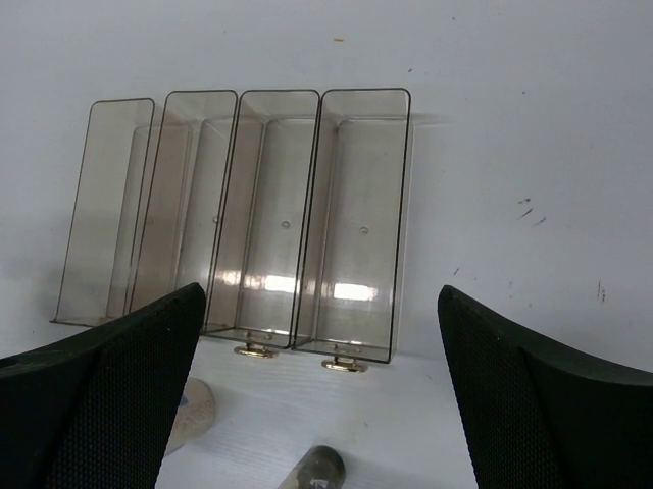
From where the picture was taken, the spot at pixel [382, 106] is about 37.9 cm away.
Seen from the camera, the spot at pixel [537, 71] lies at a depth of 37.1 cm.
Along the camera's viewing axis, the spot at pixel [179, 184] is 43.9 cm out.
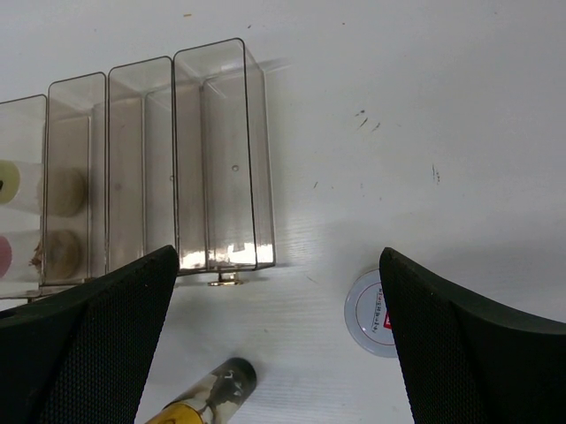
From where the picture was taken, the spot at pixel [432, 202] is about 33.4 cm away.
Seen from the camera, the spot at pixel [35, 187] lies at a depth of 37.3 cm.
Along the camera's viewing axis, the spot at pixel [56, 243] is 41.0 cm out.
